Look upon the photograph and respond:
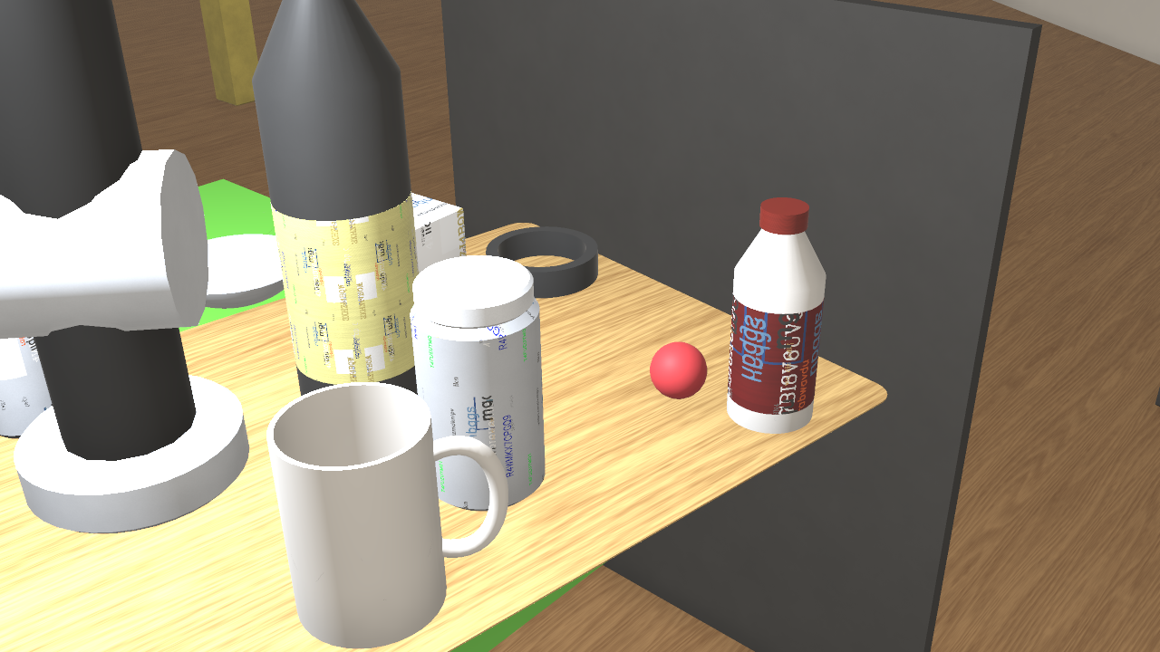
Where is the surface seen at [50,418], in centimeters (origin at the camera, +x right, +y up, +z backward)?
(-33.4, -5.9, -70.0)

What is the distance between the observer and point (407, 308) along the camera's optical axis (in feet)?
2.365

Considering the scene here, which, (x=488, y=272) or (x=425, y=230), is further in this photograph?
(x=425, y=230)

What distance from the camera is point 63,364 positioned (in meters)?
0.628

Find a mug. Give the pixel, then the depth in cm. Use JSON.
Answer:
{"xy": [369, 511], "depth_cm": 52.9}

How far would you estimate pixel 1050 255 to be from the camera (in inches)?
95.66

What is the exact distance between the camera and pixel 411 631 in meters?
0.574

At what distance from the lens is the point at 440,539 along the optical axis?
58.3 cm

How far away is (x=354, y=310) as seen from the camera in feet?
2.287

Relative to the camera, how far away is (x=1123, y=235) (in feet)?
8.266

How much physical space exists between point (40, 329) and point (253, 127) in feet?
9.385

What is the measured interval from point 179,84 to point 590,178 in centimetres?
289.5

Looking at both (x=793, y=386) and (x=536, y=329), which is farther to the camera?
(x=793, y=386)

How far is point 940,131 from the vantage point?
97.7 centimetres

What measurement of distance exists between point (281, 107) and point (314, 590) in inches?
10.82

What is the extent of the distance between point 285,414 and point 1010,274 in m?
2.081

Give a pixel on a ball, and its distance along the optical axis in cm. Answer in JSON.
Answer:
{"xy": [678, 370], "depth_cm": 75.2}

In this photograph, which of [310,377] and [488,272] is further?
[310,377]

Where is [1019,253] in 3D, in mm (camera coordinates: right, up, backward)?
(967, 161, -2445)
